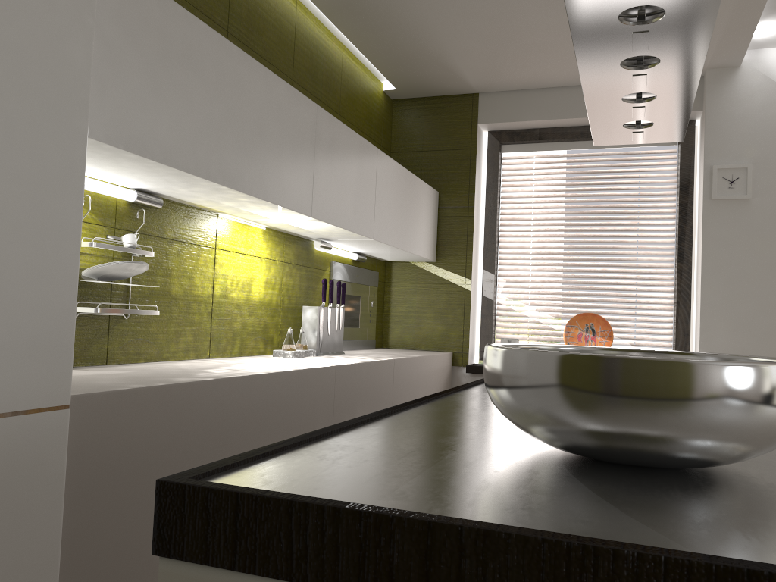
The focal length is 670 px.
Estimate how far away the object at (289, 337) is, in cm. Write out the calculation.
Edge pixels: (289, 327), (289, 350)
Actual span ≈ 9.7 cm
Apparent span = 350 - 327 = 23 px
Distance from the camera = focal length · actual span / apparent span = 670 · 9.7 / 23 = 282.6 cm
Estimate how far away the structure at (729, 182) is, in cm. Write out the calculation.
Edge pixels: (712, 181), (752, 181)
Actual span ≈ 20.6 cm
Apparent span = 752 - 712 = 40 px
Distance from the camera = focal length · actual span / apparent span = 670 · 20.6 / 40 = 345.1 cm
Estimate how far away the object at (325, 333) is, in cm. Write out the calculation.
Edge pixels: (319, 305), (319, 355)
Actual span ≈ 23.5 cm
Apparent span = 355 - 305 = 50 px
Distance from the camera = focal length · actual span / apparent span = 670 · 23.5 / 50 = 314.9 cm
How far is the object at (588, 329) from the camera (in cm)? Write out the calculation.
Edge pixels: (563, 331), (613, 333)
Actual span ≈ 18.9 cm
Apparent span = √((613 - 563)² + (333 - 331)²) = 50 px
Distance from the camera = focal length · actual span / apparent span = 670 · 18.9 / 50 = 253.3 cm
